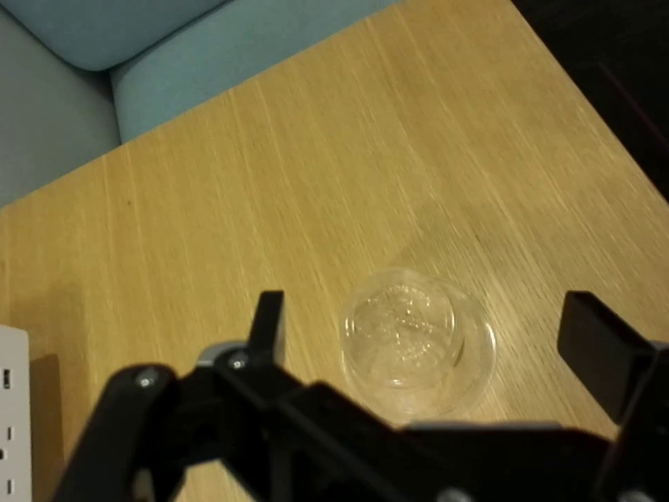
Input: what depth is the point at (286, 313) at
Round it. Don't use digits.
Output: Thirty-five centimetres.
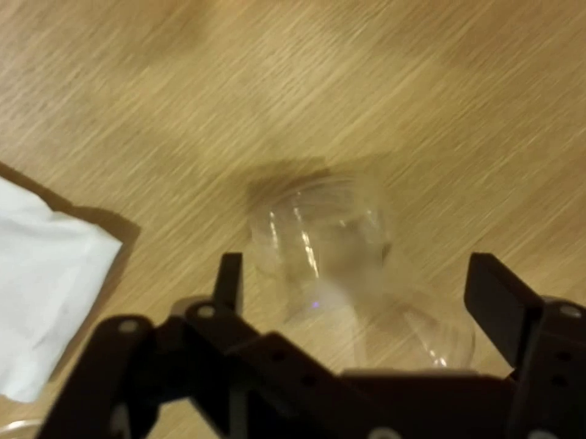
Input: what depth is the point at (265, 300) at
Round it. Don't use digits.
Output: Twenty-four centimetres.
